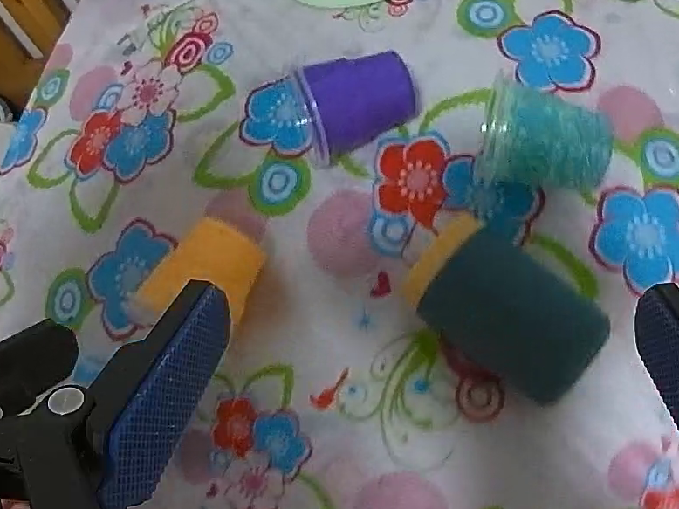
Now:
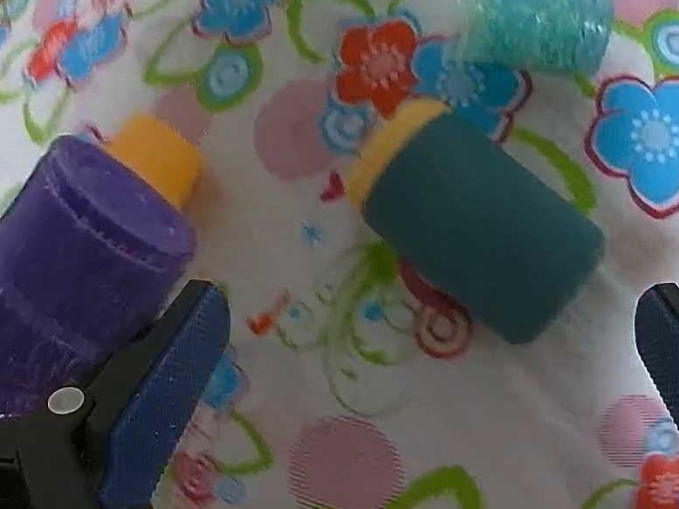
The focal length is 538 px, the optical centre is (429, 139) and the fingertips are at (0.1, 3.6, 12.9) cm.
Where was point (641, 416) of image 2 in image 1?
[640, 459]
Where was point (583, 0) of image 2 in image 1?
[589, 130]
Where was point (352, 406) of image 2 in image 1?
[405, 464]
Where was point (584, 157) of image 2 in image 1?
[588, 256]
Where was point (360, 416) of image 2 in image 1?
[411, 472]
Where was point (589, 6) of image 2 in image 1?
[594, 135]
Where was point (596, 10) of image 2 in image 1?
[600, 138]
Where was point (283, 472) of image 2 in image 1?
out of view
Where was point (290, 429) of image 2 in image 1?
[351, 486]
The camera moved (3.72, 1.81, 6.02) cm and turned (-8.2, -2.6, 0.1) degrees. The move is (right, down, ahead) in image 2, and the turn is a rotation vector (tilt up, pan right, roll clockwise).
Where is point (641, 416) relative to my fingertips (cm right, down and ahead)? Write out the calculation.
Match in image 1: (640, 459)
Lens distortion: too large to triangulate
Depth ≈ 21.9 cm
Right of the camera ≈ 10.1 cm
Down from the camera ≈ 13.3 cm
From the fingertips = (right, down, depth) - fingertips = (10.1, 13.3, 21.9) - (0.1, 3.6, 12.9) = (10.0, 9.7, 9.0) cm
If I closed now, would that point be between the fingertips? no
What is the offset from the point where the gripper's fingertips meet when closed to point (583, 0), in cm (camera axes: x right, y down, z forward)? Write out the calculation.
Match in image 1: (589, 130)
Lens distortion: too large to triangulate
Depth ≈ 25.7 cm
Right of the camera ≈ 7.7 cm
Down from the camera ≈ -7.0 cm
From the fingertips = (right, down, depth) - fingertips = (7.7, -7.0, 25.7) - (0.1, 3.6, 12.9) = (7.6, -10.6, 12.8) cm
If I closed now, would that point be between the fingertips? no
